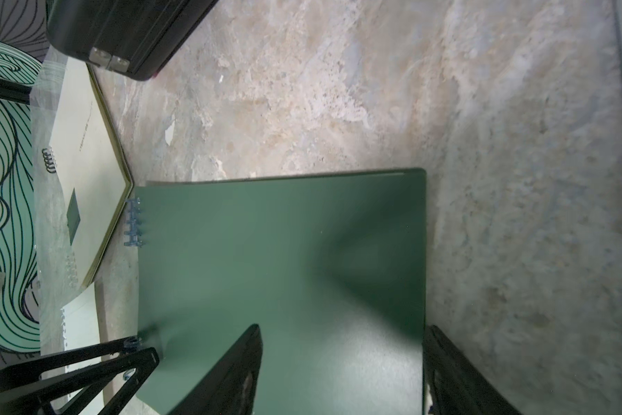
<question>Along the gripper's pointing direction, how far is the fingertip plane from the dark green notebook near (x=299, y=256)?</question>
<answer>Something like 37 mm.</answer>
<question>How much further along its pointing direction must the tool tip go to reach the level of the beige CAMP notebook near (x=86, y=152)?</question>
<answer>Around 243 mm to go.</answer>
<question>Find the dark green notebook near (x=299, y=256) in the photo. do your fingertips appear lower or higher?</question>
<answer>The fingertips are lower in the photo.</answer>
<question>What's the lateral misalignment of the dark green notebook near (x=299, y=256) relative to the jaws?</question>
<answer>Probably 21 mm to the left.</answer>
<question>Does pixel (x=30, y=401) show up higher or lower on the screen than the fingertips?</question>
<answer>Pixel (x=30, y=401) is lower in the shot.</answer>
